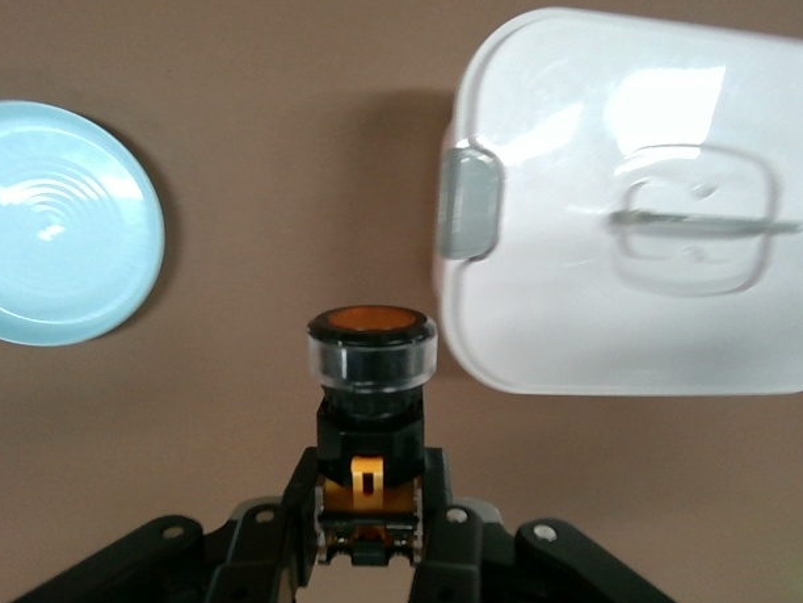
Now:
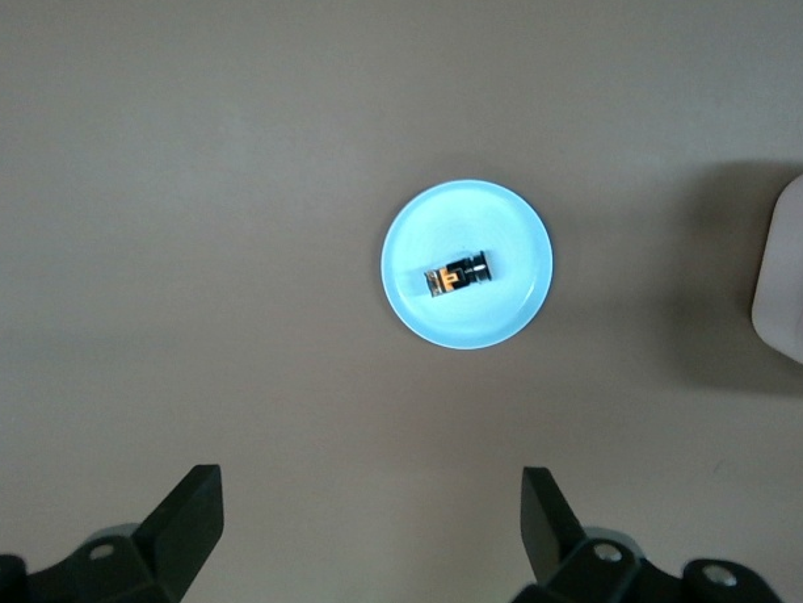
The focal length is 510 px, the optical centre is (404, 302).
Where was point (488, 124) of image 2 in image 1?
[53, 22]
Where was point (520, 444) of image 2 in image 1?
[167, 476]
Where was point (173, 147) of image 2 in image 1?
out of view
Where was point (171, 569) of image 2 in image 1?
on the gripper
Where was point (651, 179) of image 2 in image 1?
[296, 109]
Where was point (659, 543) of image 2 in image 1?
[372, 583]
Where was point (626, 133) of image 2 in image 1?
[255, 46]
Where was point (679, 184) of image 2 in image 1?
[332, 116]
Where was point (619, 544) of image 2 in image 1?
on the gripper
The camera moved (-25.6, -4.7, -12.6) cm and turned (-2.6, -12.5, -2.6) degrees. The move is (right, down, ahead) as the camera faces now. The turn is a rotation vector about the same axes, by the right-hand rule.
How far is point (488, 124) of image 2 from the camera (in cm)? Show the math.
In image 1: (53, 22)
Lens distortion: small
With the camera's turn undone = (53, 22) rotated by (2.6, 12.5, 2.6) degrees = (203, 12)
Disparity in x = 203 - 488 = -285 px
Pixels from centre = 203 - 404 = -201 px
Depth = (focal length * move right - pixels from centre * move ahead) / disparity = (510 * (-25.6) - (-201) * (-12.6)) / (-285) = (-13056 - 2532.6) / (-285) = -15588.6 / (-285) = 54.7 cm
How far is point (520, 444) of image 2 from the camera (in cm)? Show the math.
In image 1: (167, 476)
Lens distortion: small
With the camera's turn undone = (167, 476) rotated by (2.6, 12.5, 2.6) degrees = (287, 431)
Disparity in x = 287 - 520 = -233 px
Pixels from centre = 287 - 404 = -117 px
Depth = (focal length * move right - pixels from centre * move ahead) / disparity = (510 * (-25.6) - (-117) * (-12.6)) / (-233) = (-13056 - 1474.2) / (-233) = -14530.2 / (-233) = 62.4 cm
